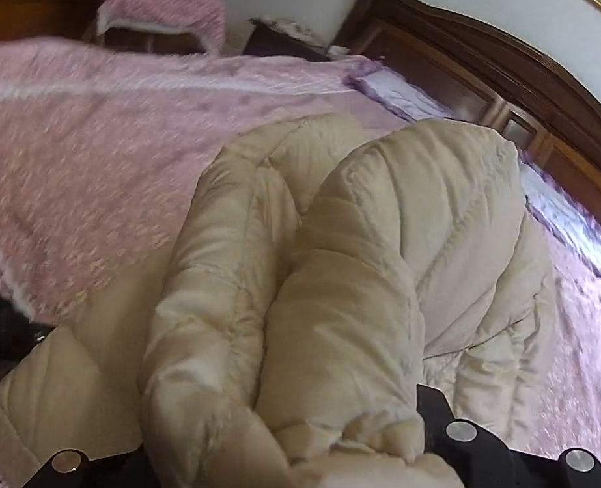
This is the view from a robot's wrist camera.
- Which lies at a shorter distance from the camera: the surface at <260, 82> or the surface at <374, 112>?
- the surface at <260, 82>
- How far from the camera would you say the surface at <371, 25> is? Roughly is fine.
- 178 cm
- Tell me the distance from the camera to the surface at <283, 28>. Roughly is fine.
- 175 cm
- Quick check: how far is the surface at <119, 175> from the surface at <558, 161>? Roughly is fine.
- 184 cm
